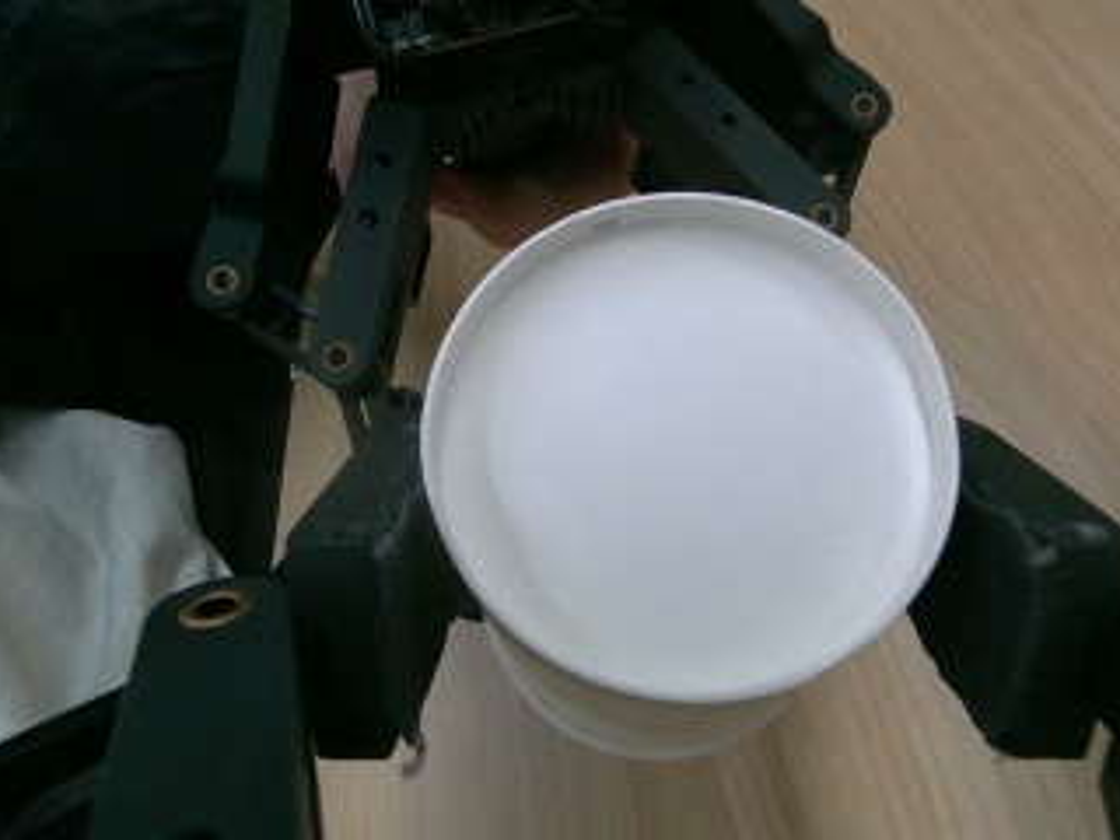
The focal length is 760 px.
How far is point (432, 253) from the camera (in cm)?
35.1
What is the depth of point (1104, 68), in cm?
29.1
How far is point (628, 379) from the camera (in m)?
0.082
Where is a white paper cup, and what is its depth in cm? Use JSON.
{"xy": [691, 428], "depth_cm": 8.0}
